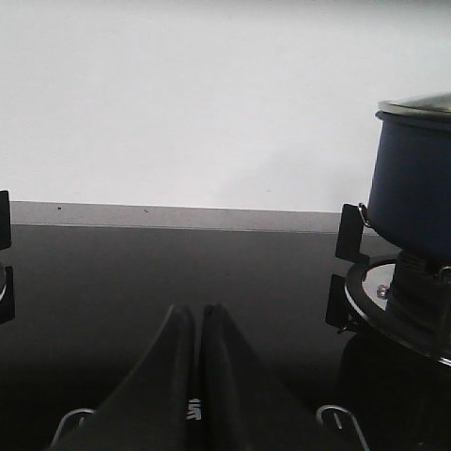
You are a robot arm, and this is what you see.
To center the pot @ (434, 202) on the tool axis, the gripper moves 14.5 centimetres right and 2.5 centimetres down.
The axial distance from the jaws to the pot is 16.7 centimetres.
